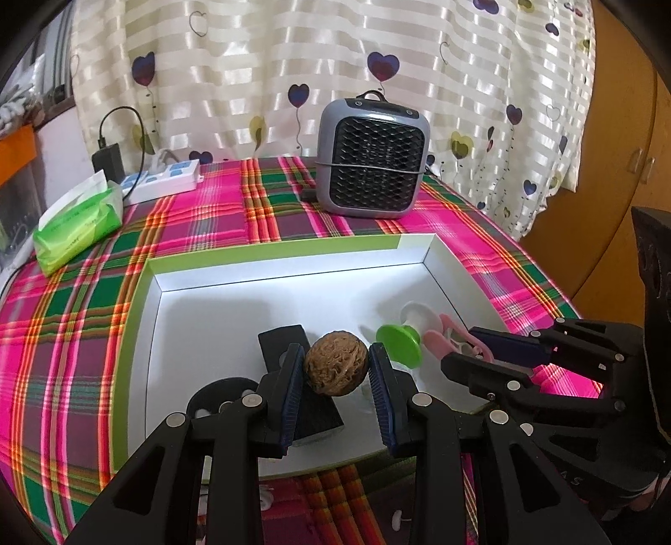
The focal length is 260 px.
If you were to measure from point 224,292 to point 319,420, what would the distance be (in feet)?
0.40

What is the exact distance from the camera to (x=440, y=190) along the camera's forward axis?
40.8 cm

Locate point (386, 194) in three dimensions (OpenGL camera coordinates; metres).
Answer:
(0.053, 0.095, -0.258)

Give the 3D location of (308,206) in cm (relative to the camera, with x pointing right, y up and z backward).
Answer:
(-3.2, 9.3, -29.4)

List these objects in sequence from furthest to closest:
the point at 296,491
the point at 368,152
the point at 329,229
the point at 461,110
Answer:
the point at 461,110
the point at 329,229
the point at 368,152
the point at 296,491

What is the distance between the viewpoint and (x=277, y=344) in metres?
0.14

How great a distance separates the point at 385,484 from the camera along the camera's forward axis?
0.10m

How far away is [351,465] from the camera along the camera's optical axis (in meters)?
0.11

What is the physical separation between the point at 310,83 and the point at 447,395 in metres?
0.47

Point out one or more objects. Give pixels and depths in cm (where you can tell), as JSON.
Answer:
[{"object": "brown walnut", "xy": [336, 364], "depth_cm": 10.4}, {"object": "pink clip", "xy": [436, 342], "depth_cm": 14.3}, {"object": "wooden cabinet", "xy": [621, 175]}, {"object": "grey fan heater", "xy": [371, 161], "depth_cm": 23.7}, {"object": "black charger", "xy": [108, 161]}, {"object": "green tissue pack", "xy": [78, 221]}]

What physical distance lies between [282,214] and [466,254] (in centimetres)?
21.1

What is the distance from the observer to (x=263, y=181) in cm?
33.9

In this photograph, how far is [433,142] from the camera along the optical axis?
47.4 cm

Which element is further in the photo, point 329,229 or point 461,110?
point 461,110

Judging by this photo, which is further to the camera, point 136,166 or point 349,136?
point 136,166

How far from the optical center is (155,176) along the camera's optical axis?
11.29 inches

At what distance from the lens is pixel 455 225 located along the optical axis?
31.6 centimetres

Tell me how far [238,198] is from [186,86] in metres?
0.24
